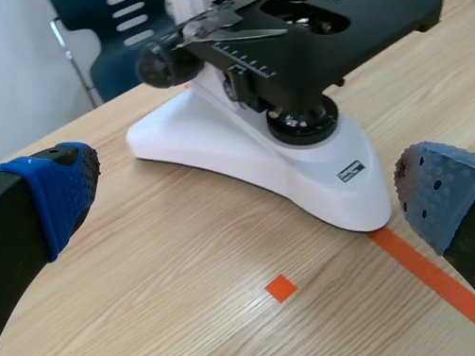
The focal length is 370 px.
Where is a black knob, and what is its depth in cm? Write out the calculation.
Position in the image: (166, 66)
Edge pixels: (148, 44), (182, 83)
Apparent size = √((182 − 148)² + (83 − 44)²) = 52 px
Actual size ≈ 4.8 cm
Distance = focal length × actual size ÷ apparent size = 370 × 4.8 ÷ 52 = 34.2 cm
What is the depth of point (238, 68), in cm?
23.9
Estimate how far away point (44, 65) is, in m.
1.203
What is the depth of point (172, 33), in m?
0.350
